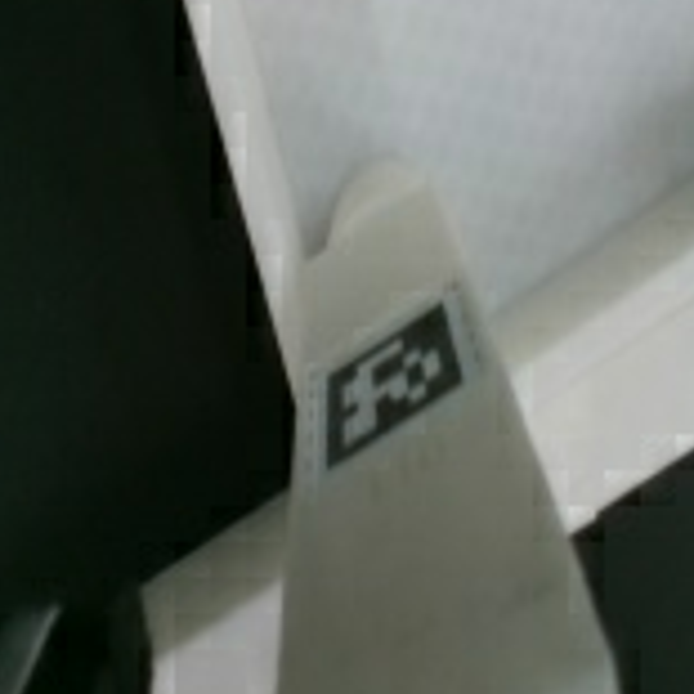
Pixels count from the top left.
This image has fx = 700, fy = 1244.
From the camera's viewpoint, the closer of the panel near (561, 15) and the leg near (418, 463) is the leg.
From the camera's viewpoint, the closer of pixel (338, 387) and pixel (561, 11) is pixel (338, 387).
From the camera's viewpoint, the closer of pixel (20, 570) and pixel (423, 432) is pixel (423, 432).
